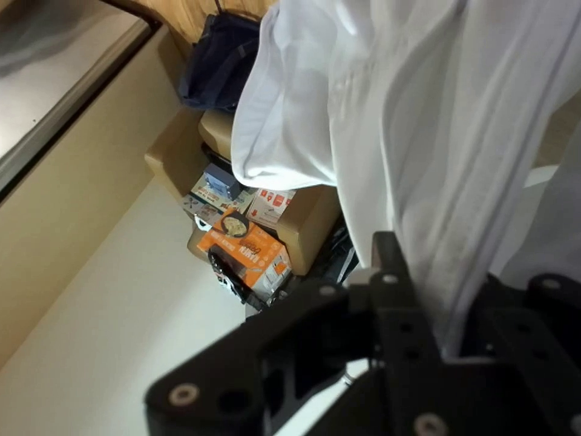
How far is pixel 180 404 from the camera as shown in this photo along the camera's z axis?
84 mm

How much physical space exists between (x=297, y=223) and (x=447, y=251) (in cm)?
149.7

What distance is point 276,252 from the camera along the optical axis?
66.79 inches

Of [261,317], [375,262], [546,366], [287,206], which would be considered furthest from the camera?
[287,206]

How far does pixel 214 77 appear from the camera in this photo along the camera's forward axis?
5.375 ft

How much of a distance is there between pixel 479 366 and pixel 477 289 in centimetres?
3.3

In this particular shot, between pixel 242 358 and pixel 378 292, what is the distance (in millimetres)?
44

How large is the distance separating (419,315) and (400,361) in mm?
19

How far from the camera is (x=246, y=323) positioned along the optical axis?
0.359ft

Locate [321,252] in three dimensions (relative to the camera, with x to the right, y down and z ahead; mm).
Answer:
(136, 153, 1945)

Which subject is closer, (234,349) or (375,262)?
(234,349)

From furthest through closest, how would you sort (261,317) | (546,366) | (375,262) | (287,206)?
(287,206)
(375,262)
(261,317)
(546,366)

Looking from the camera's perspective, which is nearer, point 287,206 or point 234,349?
point 234,349

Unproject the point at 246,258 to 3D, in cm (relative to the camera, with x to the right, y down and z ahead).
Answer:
(-16.5, 15.4, 169.1)

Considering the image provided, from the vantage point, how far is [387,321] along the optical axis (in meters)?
0.099

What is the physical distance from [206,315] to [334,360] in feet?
6.274

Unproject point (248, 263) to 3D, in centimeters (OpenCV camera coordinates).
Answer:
(-15.6, 17.2, 168.5)

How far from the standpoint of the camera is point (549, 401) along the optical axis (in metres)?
0.071

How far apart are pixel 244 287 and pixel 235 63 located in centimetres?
81.7

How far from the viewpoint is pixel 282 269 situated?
5.925 ft

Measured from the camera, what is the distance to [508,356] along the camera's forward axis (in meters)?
0.086

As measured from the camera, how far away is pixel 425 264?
0.142m

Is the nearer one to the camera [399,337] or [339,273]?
[399,337]
